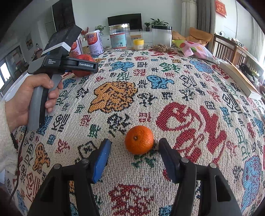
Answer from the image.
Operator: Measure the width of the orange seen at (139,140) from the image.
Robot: 3.3 centimetres
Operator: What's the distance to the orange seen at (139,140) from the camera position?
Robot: 10.5 centimetres
